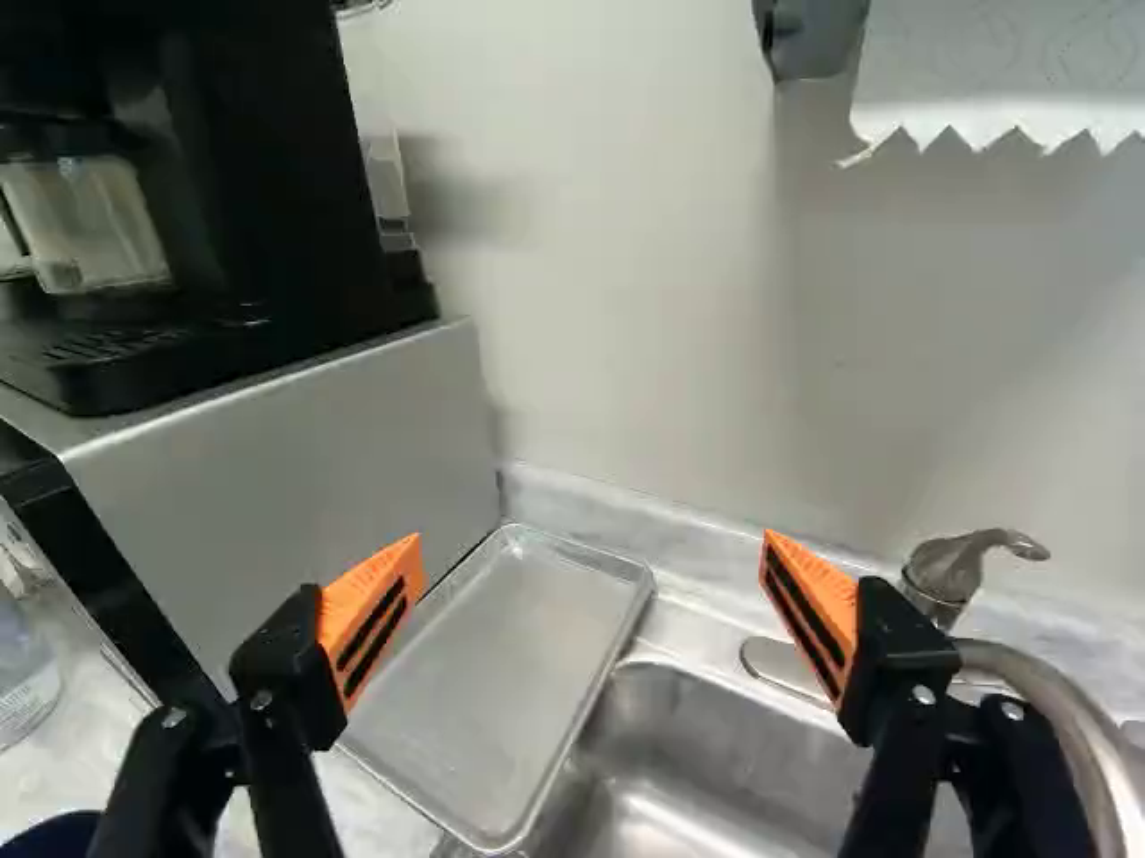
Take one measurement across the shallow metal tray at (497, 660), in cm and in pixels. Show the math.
Actual span ≈ 31.6 cm
Opposite edges: (420, 810), (560, 541)
Span in pixels = √((560 − 420)² + (810 − 541)²) = 303 px
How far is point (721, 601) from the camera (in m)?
0.511
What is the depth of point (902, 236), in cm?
33.3
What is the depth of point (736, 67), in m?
0.330
